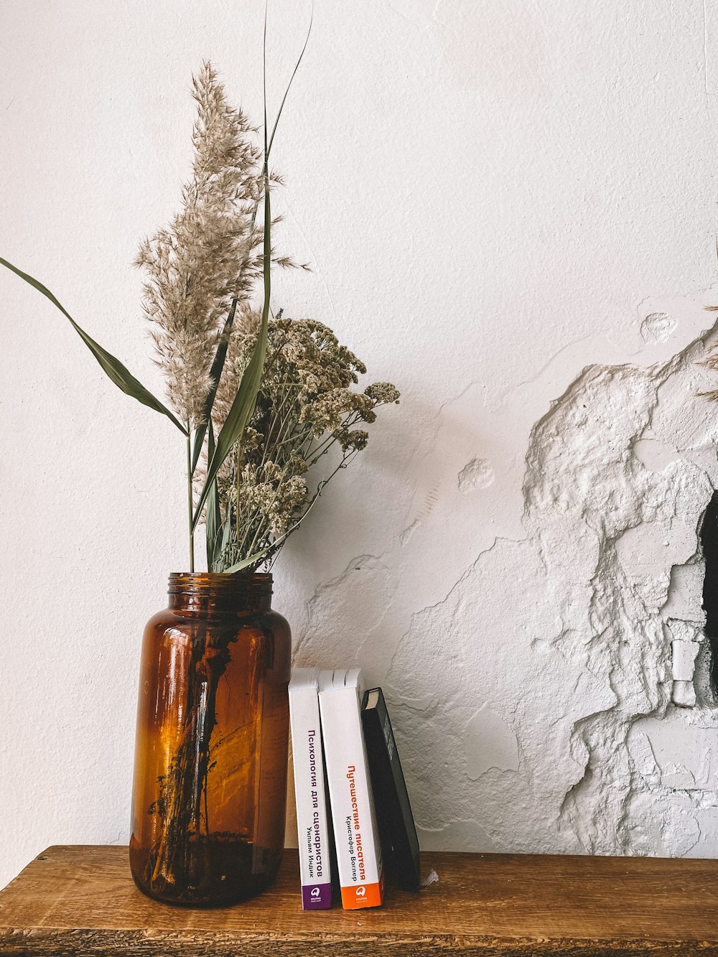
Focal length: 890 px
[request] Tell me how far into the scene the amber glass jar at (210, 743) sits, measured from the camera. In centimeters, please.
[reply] The camera is 78.8 centimeters from the amber glass jar at (210, 743).
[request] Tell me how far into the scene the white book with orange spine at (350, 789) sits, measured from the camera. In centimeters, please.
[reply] The camera is 78.4 centimeters from the white book with orange spine at (350, 789).
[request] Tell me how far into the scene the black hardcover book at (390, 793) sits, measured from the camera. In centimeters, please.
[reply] The camera is 80.4 centimeters from the black hardcover book at (390, 793).
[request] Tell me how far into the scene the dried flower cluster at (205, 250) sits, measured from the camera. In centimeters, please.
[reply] The camera is 76.2 centimeters from the dried flower cluster at (205, 250).
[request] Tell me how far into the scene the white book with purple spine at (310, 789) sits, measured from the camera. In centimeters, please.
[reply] The camera is 78.9 centimeters from the white book with purple spine at (310, 789).
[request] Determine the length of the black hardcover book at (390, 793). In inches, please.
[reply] Around 7.3 inches long.
